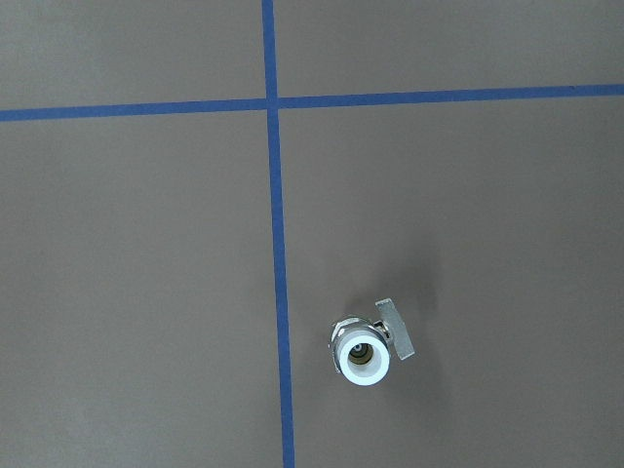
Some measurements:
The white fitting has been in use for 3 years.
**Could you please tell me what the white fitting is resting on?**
On the grey surface.

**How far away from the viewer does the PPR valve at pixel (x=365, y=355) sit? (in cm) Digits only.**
34.5

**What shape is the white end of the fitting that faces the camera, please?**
It is a round ring with a hole in the middle.

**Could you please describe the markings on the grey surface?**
The grey surface is marked with straight blue lines that cross each other.

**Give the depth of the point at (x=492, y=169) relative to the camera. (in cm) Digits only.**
38.5

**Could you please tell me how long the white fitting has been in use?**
3 years.

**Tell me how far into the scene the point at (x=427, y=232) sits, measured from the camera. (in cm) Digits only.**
38.5

